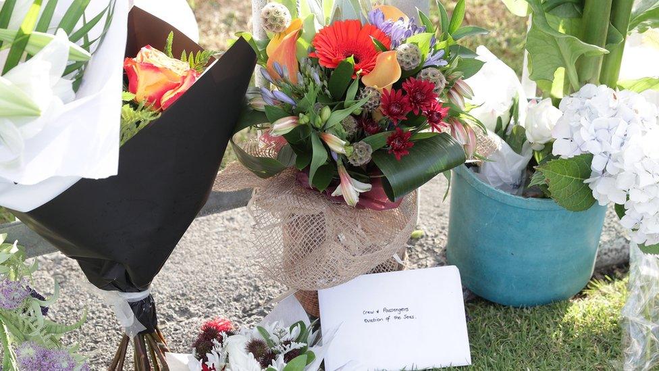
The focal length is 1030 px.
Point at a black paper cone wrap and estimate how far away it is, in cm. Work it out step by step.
Pixel: (149, 175)
Opposite edges: (90, 280), (238, 40)
Span in pixels = √((238 − 90)² + (280 − 40)²) = 282 px
Actual span ≈ 32.4 cm
Depth = focal length × actual span / span in pixels = 1030 × 32.4 / 282 = 118.3 cm
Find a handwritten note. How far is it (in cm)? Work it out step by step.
Pixel: (397, 322)
Opposite edges: (323, 327), (464, 316)
Span in pixels = √((464 − 323)² + (327 − 316)²) = 141 px
Actual span ≈ 20.9 cm
Depth = focal length × actual span / span in pixels = 1030 × 20.9 / 141 = 152.7 cm
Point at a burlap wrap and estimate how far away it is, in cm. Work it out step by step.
Pixel: (317, 232)
Opposite edges: (213, 187), (400, 252)
Span in pixels = √((400 − 213)² + (252 − 187)²) = 198 px
Actual span ≈ 26.3 cm
Depth = focal length × actual span / span in pixels = 1030 × 26.3 / 198 = 136.8 cm
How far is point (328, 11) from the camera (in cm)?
130.8
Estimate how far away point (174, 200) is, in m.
1.200
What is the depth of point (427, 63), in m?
1.233
